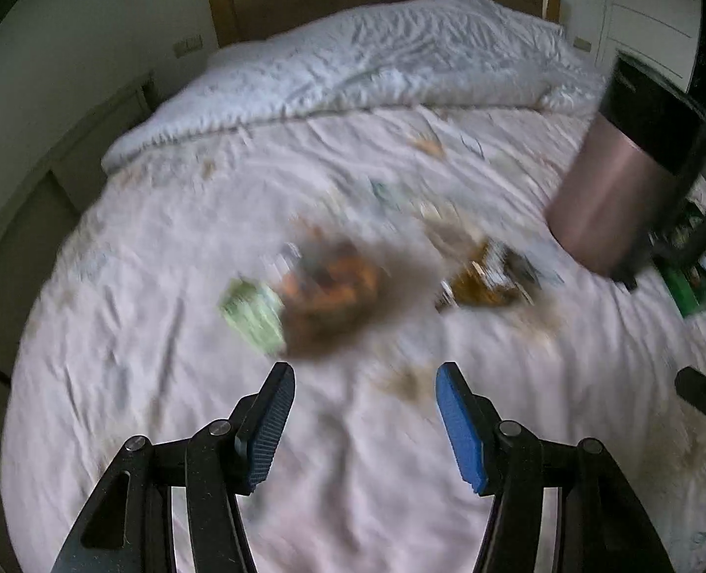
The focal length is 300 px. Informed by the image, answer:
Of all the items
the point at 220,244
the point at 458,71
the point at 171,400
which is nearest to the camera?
the point at 171,400

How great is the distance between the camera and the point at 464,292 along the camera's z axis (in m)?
0.23

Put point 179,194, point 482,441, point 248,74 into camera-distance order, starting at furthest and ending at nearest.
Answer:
point 248,74
point 179,194
point 482,441

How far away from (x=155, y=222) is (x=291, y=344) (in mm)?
286

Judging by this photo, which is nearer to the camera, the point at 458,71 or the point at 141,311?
the point at 141,311

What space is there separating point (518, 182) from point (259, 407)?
1.314 ft

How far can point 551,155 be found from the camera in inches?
15.45

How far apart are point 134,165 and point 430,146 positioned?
584 mm

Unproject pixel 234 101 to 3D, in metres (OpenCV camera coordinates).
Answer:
(-0.250, -0.388, 0.514)

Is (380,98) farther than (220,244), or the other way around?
(380,98)

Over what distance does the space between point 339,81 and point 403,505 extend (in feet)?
2.19

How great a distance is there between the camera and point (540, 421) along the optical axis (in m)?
0.18

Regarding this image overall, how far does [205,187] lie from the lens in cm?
38.5

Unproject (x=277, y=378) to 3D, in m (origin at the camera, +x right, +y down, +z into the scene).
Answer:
(-0.027, 0.033, 0.103)

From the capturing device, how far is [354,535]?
14.8 cm

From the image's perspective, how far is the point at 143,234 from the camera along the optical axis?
1.107 feet

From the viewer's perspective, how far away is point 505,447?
6.4 centimetres

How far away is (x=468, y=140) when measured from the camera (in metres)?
0.41

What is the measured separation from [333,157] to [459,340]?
30.5cm

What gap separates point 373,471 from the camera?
0.17 meters

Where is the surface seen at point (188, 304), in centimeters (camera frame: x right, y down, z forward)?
(-15.8, 1.7, 26.0)

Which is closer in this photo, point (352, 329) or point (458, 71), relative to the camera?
point (352, 329)

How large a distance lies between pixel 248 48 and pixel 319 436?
52.69 inches
